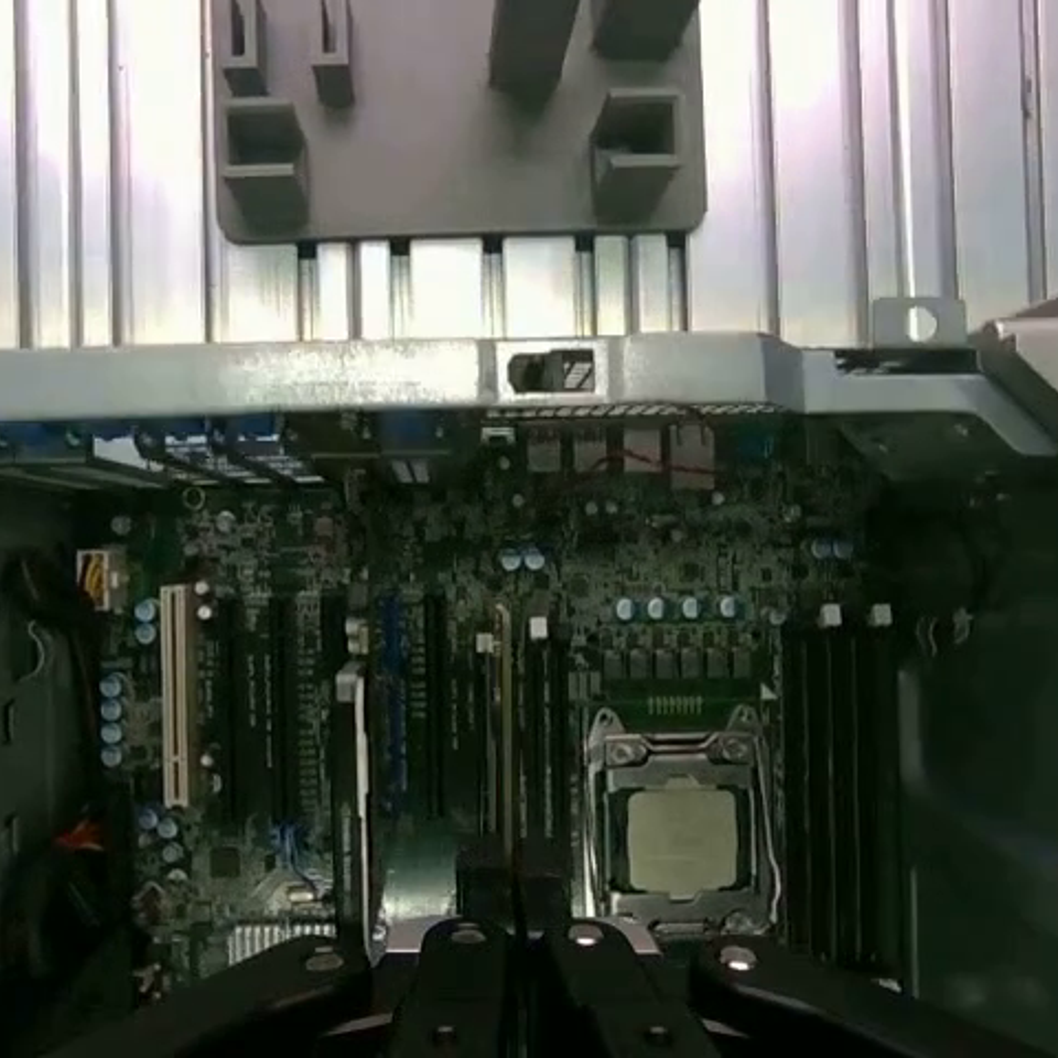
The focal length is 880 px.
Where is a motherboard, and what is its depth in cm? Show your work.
Location: (395, 651)
Edges: (100, 734), (820, 666)
Span in pixels = sqrt((820 - 100)^2 + (734 - 666)^2) = 723 px
True span ≈ 28.8 cm
Depth = focal length * true span / span in pixels = 880 * 28.8 / 723 = 35.1 cm
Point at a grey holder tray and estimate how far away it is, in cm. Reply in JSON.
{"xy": [375, 120], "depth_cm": 36.8}
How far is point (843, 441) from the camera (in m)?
0.356
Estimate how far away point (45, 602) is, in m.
0.291
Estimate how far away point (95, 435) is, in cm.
23.8
